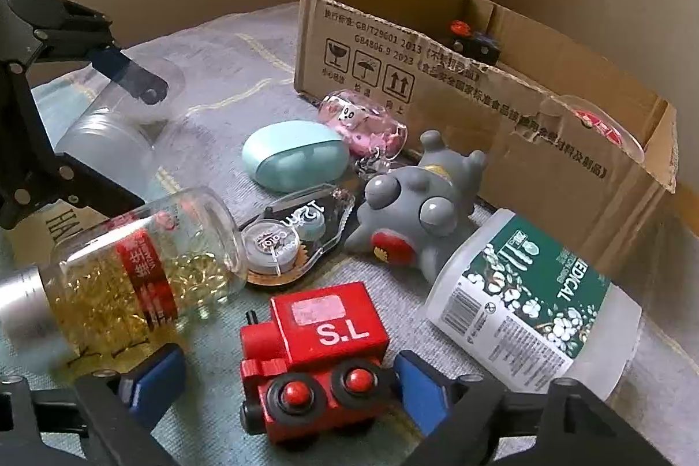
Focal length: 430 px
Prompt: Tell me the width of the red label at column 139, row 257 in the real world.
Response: 0.5in

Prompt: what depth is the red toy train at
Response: 5.0in

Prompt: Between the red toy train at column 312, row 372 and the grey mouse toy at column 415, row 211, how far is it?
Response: 3.5in

